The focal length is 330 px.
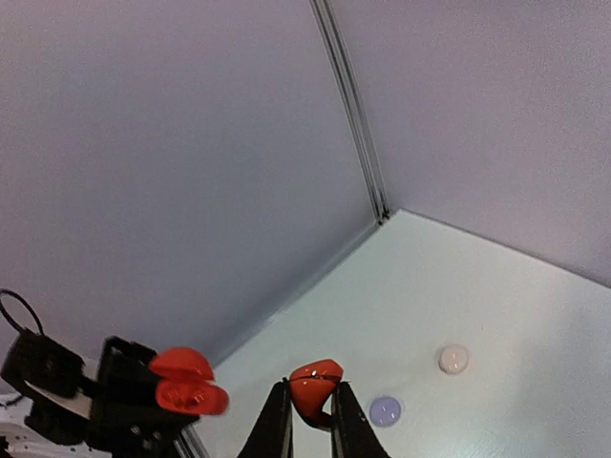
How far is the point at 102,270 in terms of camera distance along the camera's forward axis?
19.16 inches

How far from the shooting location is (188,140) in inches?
20.59

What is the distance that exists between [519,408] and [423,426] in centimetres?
15.1

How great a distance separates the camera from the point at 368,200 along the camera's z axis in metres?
0.85

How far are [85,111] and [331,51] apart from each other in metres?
0.50

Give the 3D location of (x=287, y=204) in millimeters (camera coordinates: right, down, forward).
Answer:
(-41, -50, 696)

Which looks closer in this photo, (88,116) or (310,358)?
(88,116)

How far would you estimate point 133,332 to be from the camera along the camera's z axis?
550 mm

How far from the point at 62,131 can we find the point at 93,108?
6.0cm

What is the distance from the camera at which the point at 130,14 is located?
0.39 m

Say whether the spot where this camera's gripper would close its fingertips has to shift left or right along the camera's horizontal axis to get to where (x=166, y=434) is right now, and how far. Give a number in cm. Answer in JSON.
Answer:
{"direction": "left", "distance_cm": 11.2}

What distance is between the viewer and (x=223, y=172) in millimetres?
583

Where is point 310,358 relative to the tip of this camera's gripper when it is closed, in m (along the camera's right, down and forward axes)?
(0.006, 0.189, 0.479)

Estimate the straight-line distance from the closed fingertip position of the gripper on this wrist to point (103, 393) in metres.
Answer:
0.20

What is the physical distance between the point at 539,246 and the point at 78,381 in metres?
0.73

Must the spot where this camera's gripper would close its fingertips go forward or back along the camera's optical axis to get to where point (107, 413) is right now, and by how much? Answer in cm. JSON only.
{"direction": "forward", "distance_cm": 9.1}

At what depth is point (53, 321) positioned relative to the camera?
17.49 inches

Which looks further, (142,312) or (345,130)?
(345,130)

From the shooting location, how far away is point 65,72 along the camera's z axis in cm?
35.8

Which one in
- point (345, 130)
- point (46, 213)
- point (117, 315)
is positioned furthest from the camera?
point (345, 130)

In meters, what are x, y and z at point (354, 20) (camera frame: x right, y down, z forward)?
(0.094, -0.411, 0.551)

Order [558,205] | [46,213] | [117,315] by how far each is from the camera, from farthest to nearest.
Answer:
1. [117,315]
2. [558,205]
3. [46,213]

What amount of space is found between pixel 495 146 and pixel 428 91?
0.16 m

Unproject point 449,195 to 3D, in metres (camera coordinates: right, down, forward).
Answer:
(0.311, -0.072, 0.666)

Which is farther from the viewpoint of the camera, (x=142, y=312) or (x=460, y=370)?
(x=142, y=312)

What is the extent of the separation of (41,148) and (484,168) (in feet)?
2.50

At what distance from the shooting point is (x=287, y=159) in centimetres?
66.3
